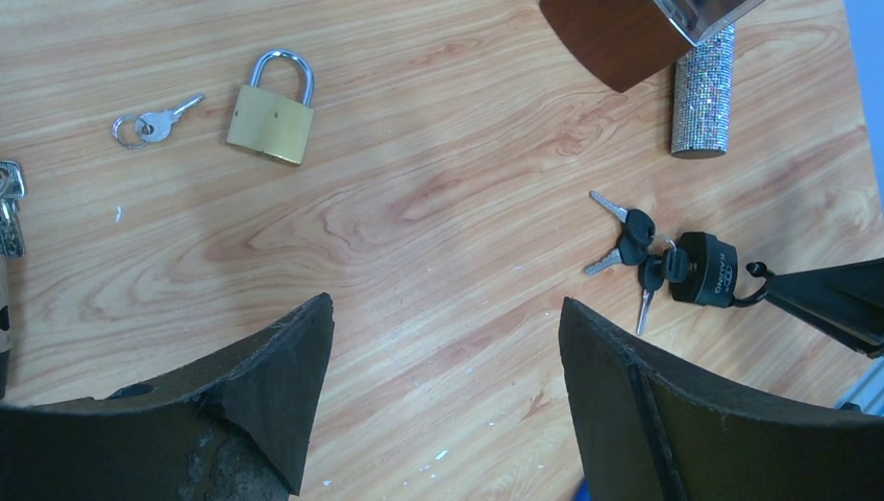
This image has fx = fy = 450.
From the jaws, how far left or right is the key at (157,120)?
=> left by 137 mm
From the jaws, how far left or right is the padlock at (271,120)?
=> left by 88 mm
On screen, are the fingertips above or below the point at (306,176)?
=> below
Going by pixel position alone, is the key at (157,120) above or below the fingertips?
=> above
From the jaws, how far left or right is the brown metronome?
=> right by 116 mm
